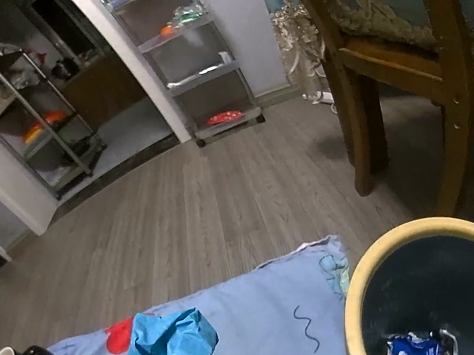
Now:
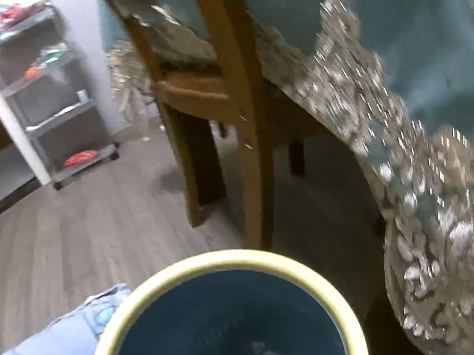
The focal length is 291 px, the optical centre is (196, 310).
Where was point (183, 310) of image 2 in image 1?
[407, 268]
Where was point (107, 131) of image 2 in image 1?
[250, 94]
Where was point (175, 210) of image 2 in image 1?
[339, 176]
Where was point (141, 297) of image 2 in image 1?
[386, 245]
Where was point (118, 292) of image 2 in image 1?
[330, 242]
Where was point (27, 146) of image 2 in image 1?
[165, 103]
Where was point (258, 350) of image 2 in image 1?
[434, 321]
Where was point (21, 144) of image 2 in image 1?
[159, 101]
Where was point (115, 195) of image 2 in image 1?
[271, 156]
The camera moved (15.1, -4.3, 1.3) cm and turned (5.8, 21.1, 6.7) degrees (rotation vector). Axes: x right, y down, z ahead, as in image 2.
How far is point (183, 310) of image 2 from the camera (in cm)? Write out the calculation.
Same point in image 1: (407, 268)
Lens distortion: too large to triangulate
Depth ≈ 35.6 cm
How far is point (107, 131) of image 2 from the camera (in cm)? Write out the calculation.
Same point in image 1: (250, 94)
Lens distortion: too large to triangulate
Depth ≈ 120.6 cm
